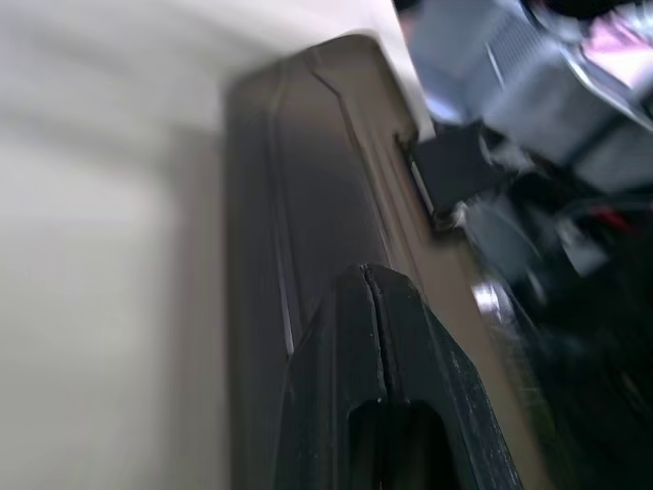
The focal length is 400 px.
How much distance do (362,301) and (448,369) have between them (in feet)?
0.061

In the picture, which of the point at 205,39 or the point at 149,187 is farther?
the point at 205,39

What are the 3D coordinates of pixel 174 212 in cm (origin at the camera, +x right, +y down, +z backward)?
(-6.6, -1.5, -17.4)

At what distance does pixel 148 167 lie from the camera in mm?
182

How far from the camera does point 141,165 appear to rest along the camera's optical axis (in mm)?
181

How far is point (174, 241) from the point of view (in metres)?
0.166

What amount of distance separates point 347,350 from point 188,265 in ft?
0.377

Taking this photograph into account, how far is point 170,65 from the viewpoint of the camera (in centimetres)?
23.1

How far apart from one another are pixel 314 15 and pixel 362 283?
36.6cm

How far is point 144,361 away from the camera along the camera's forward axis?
0.136 meters

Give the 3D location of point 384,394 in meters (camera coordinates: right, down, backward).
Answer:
(0.008, 0.022, -0.059)

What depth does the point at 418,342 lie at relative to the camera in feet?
0.215

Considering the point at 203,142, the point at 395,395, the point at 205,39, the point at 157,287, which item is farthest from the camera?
the point at 205,39

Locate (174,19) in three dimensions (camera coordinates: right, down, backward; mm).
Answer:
(-100, -150, -261)

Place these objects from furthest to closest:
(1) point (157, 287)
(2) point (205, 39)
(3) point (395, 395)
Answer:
(2) point (205, 39)
(1) point (157, 287)
(3) point (395, 395)

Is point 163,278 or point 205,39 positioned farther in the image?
point 205,39

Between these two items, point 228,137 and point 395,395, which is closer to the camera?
point 395,395

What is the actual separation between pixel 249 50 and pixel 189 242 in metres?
0.169

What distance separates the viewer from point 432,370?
0.204 ft

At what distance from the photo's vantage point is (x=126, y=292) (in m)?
0.146

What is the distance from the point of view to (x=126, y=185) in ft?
0.566

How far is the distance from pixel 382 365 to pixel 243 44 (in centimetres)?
27.4

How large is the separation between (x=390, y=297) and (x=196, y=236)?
0.119m
